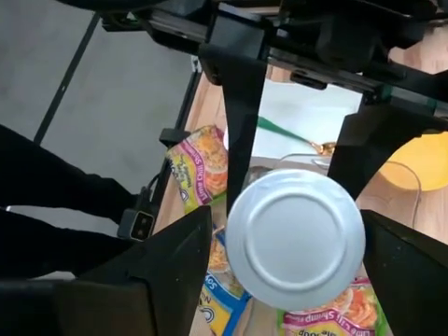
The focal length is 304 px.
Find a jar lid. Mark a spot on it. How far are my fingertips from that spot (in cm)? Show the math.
Where the fingertips would meet: at (287, 220), depth ≈ 10.9 cm
Jar lid: at (296, 239), depth ≈ 9.4 cm
Forward = object depth - fingertip depth = 9.4 - 10.9 = -1.5 cm
Right of the fingertips ≈ 0.1 cm
Down from the fingertips ≈ 0.3 cm
Total distance = sqrt(forward^2 + right^2 + down^2) = sqrt((-1.5)^2 + 0.1^2 + 0.3^2) = 1.5 cm
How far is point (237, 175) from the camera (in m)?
0.14
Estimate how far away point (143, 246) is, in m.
0.07
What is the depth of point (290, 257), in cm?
9.4
